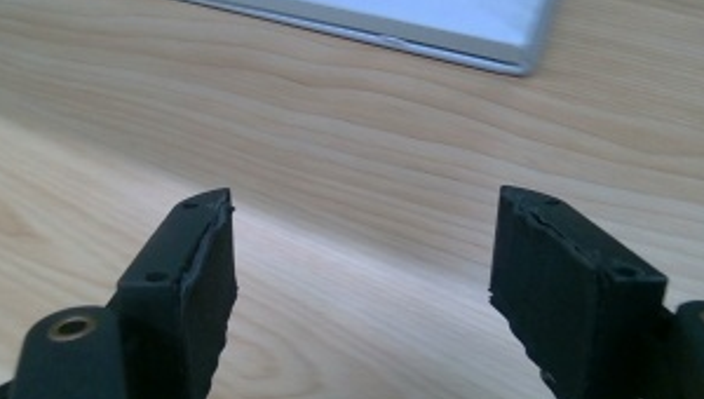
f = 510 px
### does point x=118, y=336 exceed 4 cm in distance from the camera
yes

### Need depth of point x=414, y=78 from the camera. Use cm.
approx. 21.8 cm

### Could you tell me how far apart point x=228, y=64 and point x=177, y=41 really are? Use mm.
approx. 34 mm

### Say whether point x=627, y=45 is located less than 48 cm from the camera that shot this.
yes

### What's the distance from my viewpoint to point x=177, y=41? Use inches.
approx. 9.4 in

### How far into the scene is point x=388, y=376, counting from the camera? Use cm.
approx. 14.8 cm

